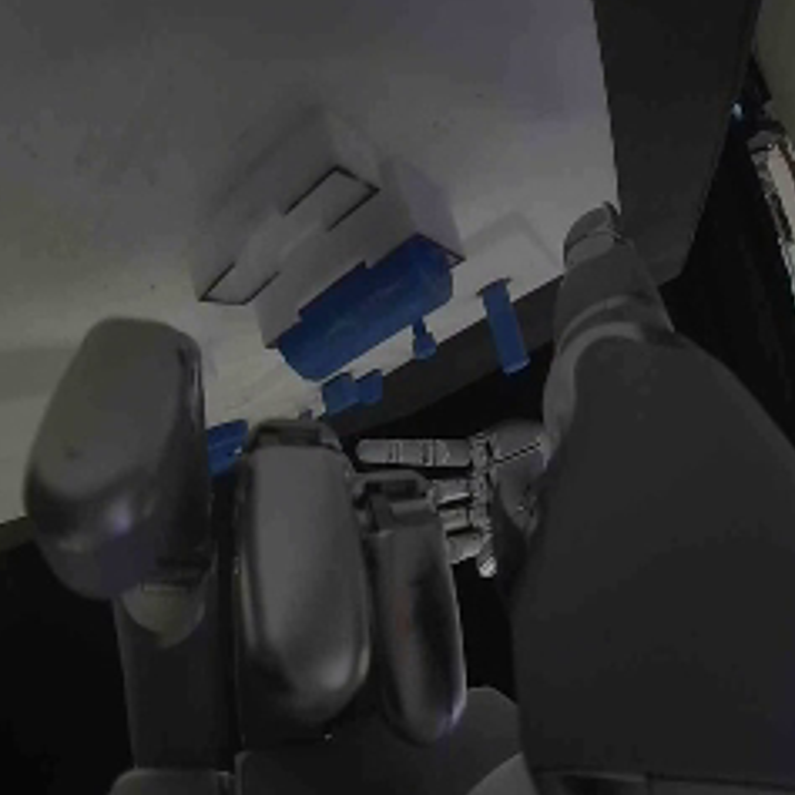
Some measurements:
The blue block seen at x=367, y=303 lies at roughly 5.2 inches from the camera.
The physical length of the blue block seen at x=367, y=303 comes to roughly 2.4 inches.
